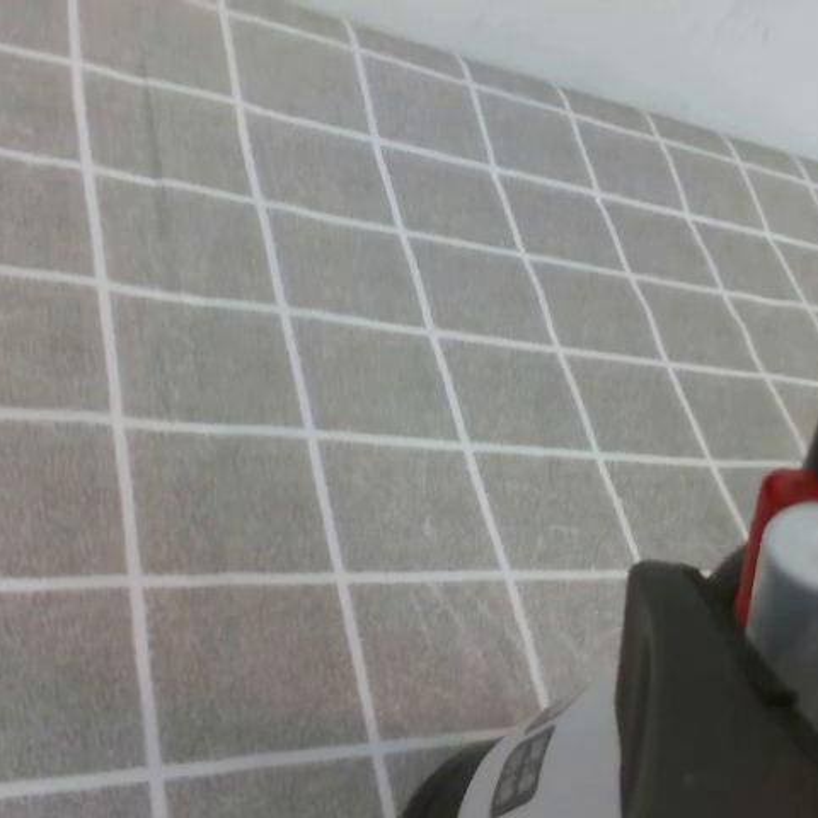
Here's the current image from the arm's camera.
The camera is 7.6 inches above the table.
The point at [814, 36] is 1.9 inches above the table.
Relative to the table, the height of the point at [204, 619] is 0.0 inches.
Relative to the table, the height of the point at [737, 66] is 1.0 inches.
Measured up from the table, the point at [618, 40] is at 0.7 inches.
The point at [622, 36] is 0.8 inches above the table.
